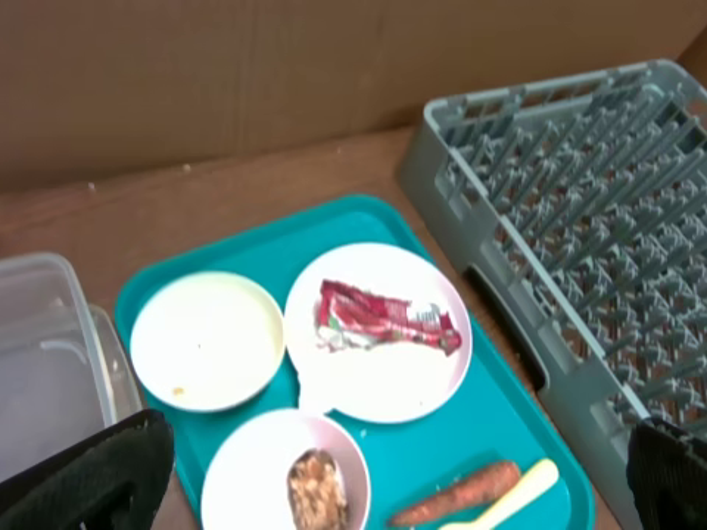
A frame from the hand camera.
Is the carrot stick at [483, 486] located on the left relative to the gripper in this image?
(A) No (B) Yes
A

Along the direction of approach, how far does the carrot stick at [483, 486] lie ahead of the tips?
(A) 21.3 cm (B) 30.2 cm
A

